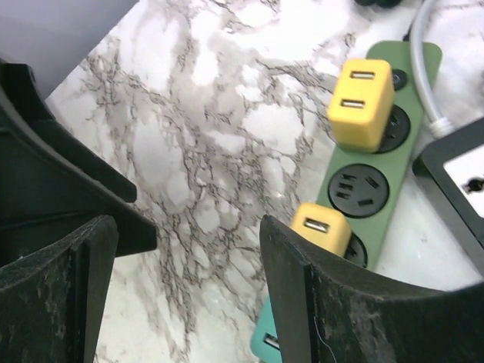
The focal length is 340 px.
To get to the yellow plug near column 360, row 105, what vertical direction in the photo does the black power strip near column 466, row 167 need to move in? up
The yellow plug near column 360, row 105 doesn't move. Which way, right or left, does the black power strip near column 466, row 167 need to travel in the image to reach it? left
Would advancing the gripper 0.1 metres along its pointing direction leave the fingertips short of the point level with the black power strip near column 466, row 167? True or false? false
